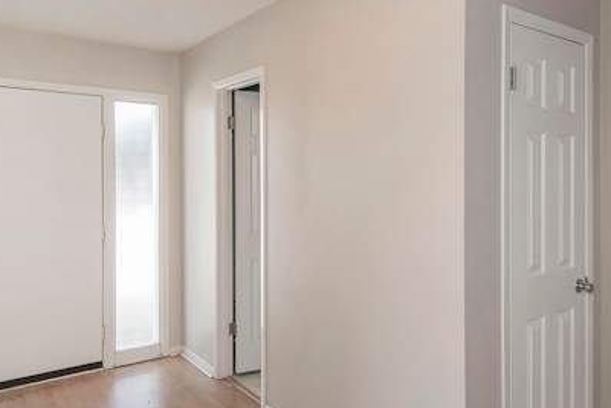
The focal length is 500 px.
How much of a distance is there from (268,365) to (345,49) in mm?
1945

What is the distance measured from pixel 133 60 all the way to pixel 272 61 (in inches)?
62.4

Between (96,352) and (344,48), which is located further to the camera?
(96,352)

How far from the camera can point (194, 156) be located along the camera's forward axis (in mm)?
3997

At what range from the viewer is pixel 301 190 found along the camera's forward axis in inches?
110

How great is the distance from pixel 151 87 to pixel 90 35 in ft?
1.96

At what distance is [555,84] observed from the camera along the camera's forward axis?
87.5 inches

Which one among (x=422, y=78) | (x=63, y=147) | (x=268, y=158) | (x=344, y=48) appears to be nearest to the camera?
(x=422, y=78)

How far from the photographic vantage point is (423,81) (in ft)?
6.59

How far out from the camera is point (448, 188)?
1.91 metres

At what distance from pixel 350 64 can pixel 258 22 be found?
1.01 meters

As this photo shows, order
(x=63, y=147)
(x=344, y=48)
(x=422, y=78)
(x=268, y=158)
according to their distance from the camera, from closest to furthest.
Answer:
(x=422, y=78) → (x=344, y=48) → (x=268, y=158) → (x=63, y=147)

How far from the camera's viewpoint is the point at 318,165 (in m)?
2.65

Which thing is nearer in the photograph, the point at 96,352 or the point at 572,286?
the point at 572,286

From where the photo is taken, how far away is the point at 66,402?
3380mm

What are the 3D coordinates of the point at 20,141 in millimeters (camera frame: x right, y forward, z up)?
(-2024, 3593, 450)

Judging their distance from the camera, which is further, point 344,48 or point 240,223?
point 240,223

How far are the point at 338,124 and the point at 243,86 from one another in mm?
1184

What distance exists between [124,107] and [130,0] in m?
1.22

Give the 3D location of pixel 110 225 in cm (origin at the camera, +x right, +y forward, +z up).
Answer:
(-152, 396, -16)

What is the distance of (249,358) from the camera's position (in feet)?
12.8

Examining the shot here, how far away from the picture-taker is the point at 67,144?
12.3 feet

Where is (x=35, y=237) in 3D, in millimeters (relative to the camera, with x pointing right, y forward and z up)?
(-1944, 3667, -238)
